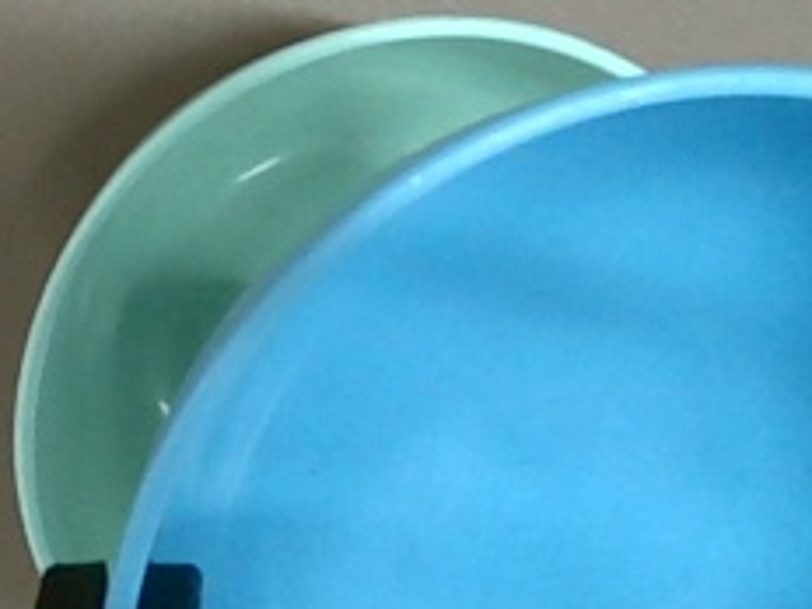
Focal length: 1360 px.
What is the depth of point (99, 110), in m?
0.256
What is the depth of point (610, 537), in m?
0.174
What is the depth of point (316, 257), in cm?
13.2
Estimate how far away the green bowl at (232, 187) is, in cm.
22.7
